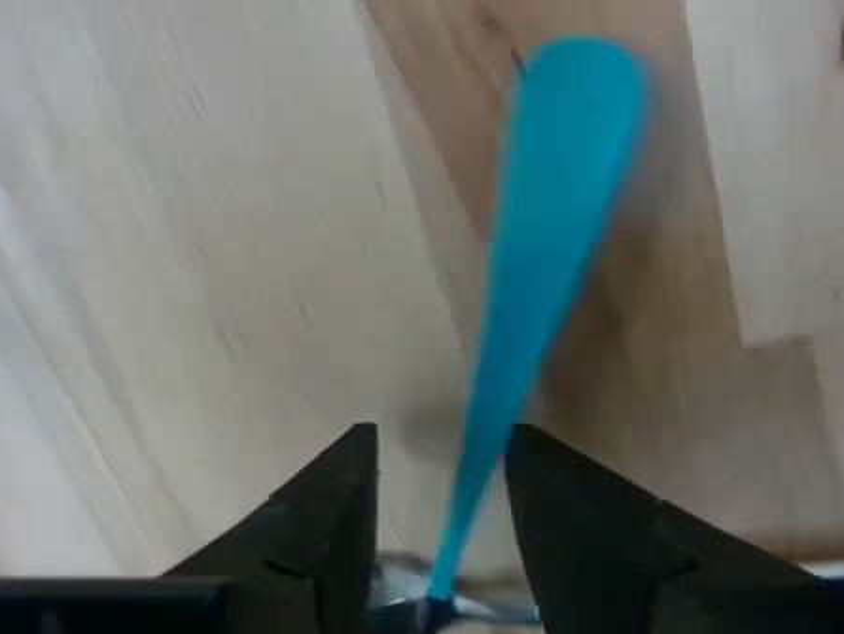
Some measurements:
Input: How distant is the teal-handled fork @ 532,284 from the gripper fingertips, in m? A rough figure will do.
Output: 0.03
